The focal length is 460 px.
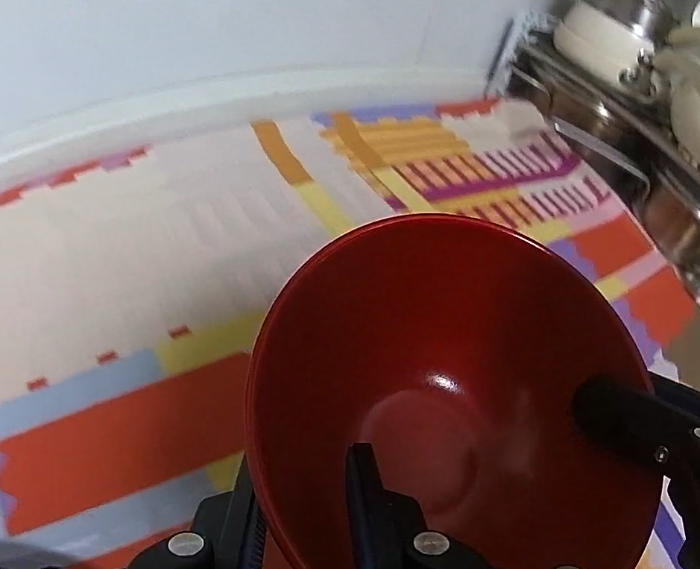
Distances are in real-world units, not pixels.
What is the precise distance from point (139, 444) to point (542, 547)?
208mm

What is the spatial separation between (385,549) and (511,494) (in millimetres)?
87

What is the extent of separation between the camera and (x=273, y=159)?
416mm

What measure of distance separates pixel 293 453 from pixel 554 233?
411mm

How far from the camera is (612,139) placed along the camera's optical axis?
1.617 ft

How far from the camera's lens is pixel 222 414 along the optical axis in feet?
0.809

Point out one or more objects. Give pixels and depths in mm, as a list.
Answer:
- patterned mat (73, 282): 283 mm
- red bowl (451, 389): 159 mm
- metal rack (682, 160): 404 mm

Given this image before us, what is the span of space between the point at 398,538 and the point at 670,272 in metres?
0.551

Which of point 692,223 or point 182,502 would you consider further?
point 692,223

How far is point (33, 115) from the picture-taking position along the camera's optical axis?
0.307 metres

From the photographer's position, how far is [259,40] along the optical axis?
0.393 metres

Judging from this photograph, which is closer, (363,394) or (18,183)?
(363,394)

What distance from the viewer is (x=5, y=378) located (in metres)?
0.225

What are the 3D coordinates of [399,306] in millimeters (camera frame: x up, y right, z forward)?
(-7, 16, 145)

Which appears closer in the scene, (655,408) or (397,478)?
(655,408)

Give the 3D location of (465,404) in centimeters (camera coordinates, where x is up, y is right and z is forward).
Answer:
(-4.2, 4.2, 15.8)

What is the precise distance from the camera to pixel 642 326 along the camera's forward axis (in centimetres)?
38.3

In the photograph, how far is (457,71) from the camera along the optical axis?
0.563 m
